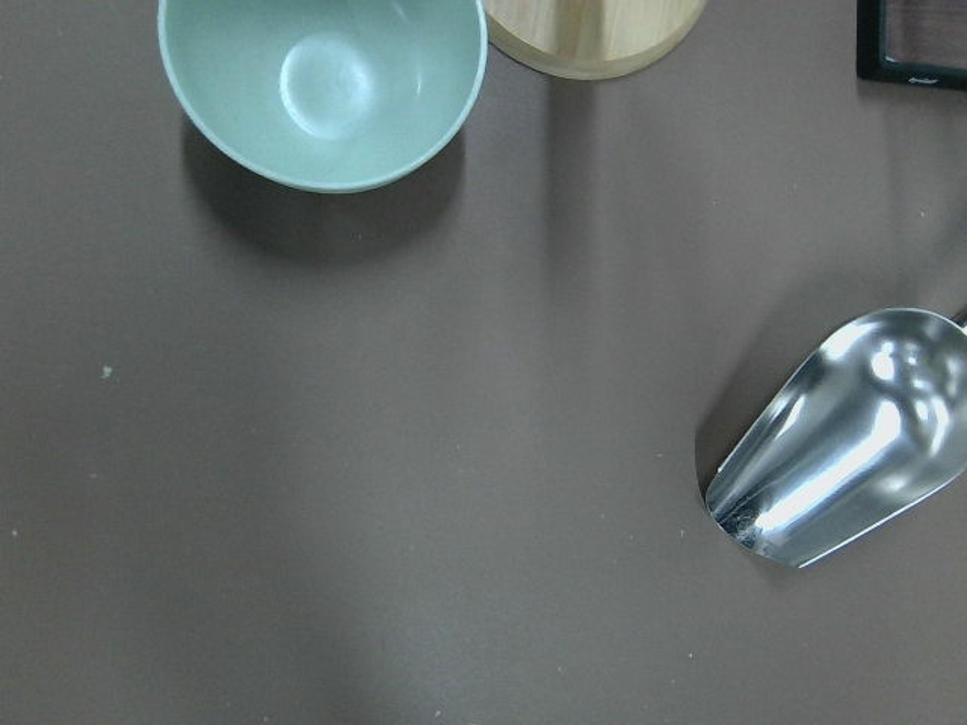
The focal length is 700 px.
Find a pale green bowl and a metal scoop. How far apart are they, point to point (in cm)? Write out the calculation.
Pale green bowl: pixel (324, 94), depth ~ 33.7 cm
Metal scoop: pixel (861, 437), depth ~ 36.2 cm
Gap across the image ~ 32.1 cm
Depth gap = 36.2 - 33.7 = 2.5 cm
Distance = sqrt(gap across the image**2 + depth gap**2) = sqrt(32.1**2 + 2.5**2) = 32.2 cm
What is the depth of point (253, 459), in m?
0.336
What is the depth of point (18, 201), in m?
0.324
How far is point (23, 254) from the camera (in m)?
0.324
